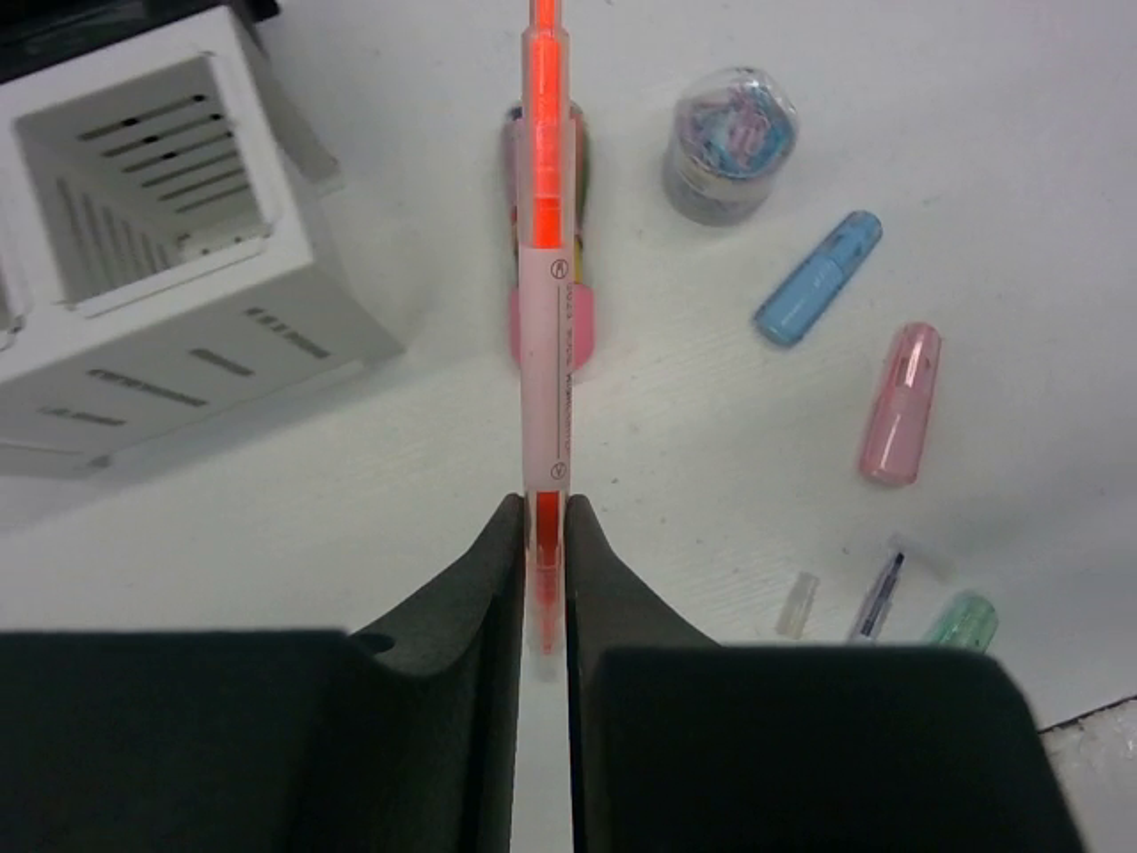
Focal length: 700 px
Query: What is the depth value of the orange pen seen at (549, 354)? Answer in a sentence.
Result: It's roughly 12.6 centimetres from the lens.
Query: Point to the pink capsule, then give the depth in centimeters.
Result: (901, 404), 34.8 centimetres
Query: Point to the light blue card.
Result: I can't spot any light blue card.
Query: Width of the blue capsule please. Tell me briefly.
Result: Somewhere near 2.5 centimetres.
